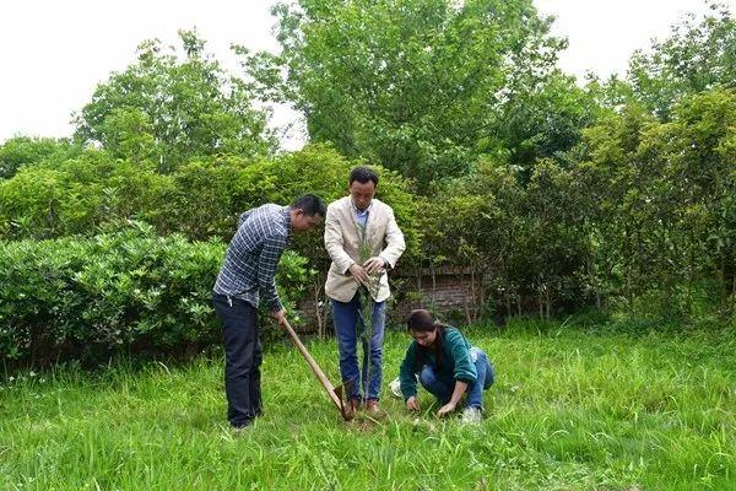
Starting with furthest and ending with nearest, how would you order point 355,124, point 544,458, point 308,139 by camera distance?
point 308,139 > point 355,124 > point 544,458

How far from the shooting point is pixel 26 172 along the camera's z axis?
31.6 feet

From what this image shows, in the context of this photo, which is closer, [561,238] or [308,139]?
[561,238]

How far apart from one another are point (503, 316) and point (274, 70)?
12.3 meters

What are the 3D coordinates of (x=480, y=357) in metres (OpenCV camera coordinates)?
(0.78, 0.78, 4.92)

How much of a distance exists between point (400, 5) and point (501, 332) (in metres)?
9.42

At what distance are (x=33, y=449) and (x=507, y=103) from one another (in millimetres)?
14905

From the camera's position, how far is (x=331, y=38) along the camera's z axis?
14.8 m

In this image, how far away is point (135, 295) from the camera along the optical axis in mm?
5859

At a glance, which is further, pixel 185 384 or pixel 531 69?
pixel 531 69

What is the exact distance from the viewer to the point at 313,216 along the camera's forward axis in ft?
14.3

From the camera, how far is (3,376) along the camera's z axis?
19.1 ft

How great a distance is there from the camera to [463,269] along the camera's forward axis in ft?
30.8

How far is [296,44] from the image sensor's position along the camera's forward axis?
23.2 meters

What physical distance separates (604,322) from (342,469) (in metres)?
5.93

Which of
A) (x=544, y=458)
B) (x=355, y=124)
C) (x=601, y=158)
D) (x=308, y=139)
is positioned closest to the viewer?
(x=544, y=458)

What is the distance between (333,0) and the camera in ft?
57.1

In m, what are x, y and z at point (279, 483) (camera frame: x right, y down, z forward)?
(-0.41, 1.11, 3.30)

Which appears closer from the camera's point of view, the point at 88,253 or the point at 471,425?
the point at 471,425

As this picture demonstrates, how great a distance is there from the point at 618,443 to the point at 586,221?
5277mm

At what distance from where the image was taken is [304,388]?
18.1 feet

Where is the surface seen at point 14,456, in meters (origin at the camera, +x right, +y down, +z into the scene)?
(-1.90, 1.13, 3.79)

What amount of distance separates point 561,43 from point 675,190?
11112mm
